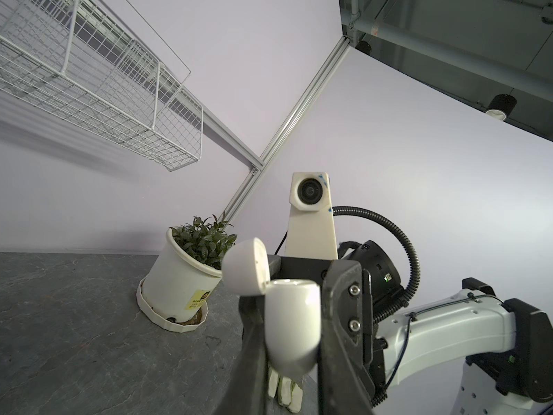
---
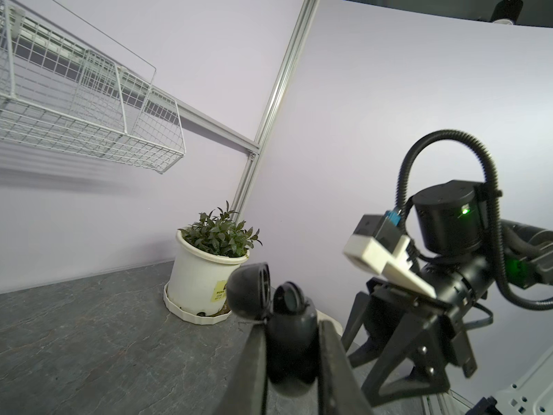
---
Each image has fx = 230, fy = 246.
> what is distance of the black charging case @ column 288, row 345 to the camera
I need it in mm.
Its depth is about 80 mm.
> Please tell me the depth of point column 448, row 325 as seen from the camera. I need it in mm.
Maybe 174 mm.
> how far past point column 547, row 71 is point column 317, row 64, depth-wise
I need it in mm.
Around 256 mm, I think.
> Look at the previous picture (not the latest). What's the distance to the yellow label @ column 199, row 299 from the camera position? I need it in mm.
The yellow label @ column 199, row 299 sits about 512 mm away.
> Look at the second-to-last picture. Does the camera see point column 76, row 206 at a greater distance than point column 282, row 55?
No.
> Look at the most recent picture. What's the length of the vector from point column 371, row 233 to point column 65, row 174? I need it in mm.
Looks like 537 mm.
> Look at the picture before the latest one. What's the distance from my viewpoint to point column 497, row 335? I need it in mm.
The depth is 266 mm.
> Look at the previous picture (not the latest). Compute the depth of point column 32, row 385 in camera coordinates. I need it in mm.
Its depth is about 288 mm.
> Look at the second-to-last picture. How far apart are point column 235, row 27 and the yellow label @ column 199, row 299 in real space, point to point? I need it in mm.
Roughly 567 mm.
